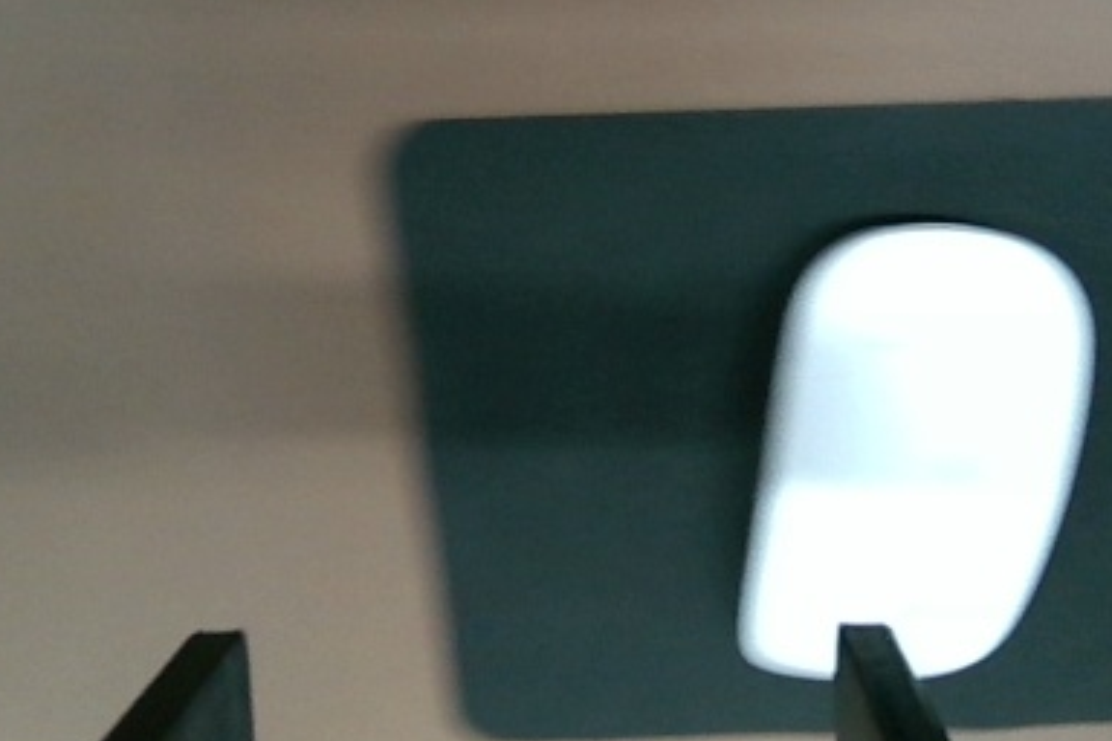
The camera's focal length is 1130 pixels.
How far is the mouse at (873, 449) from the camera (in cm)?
24.1
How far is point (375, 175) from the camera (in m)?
0.217
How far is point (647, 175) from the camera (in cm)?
21.8
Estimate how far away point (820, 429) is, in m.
0.233
